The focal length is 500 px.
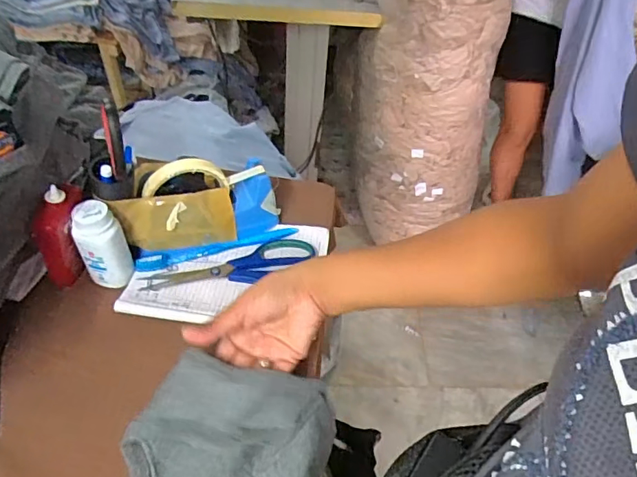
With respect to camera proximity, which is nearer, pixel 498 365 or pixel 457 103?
pixel 457 103

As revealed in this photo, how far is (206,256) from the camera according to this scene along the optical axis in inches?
22.16

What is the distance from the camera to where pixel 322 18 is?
4.068 feet

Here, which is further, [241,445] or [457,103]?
[457,103]

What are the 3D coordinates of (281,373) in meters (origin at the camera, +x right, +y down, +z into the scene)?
(-0.033, 0.119, 0.438)

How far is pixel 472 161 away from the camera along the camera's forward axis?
142.4 centimetres

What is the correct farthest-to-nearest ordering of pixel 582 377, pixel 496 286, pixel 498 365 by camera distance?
1. pixel 498 365
2. pixel 496 286
3. pixel 582 377

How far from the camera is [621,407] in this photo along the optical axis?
7.02 inches

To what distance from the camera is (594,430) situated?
0.182m

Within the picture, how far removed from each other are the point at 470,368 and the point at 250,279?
1078 mm

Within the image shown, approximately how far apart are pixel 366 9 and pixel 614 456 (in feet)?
4.029

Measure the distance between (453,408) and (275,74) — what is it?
1.425 metres

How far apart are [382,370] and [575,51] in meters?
0.972

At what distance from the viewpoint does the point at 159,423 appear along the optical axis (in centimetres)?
40.6

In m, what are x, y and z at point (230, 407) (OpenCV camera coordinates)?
(-0.074, 0.142, 0.416)

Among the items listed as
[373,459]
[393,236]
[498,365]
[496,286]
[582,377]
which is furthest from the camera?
[393,236]

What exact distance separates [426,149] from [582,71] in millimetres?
407

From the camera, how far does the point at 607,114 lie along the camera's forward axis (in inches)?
46.67

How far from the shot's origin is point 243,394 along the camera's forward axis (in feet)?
1.368

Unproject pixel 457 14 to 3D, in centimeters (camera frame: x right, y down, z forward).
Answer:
(31.4, -50.8, 112.4)

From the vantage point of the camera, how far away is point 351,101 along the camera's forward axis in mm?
1888

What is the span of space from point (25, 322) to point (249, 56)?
160.6 centimetres

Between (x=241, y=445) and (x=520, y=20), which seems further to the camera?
(x=520, y=20)
